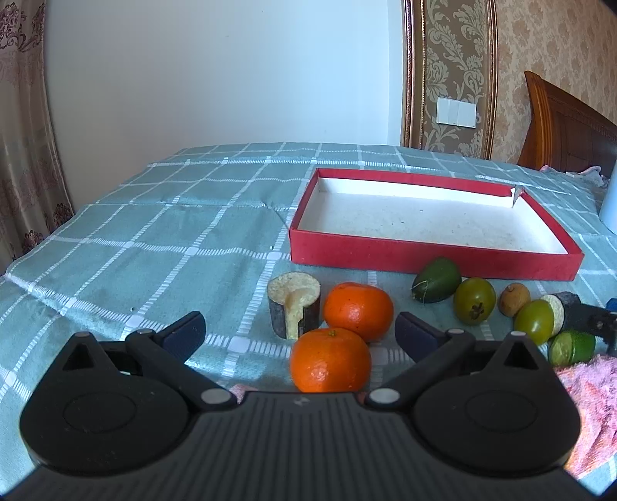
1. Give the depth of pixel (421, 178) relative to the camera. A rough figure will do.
~37 cm
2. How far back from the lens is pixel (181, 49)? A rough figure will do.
~68 cm
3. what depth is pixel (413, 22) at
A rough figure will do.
~62 cm
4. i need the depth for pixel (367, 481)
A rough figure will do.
~4 cm
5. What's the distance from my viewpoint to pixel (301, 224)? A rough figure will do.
~29 cm
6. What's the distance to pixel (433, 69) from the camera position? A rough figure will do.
~71 cm
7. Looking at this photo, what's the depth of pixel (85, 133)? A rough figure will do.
~75 cm
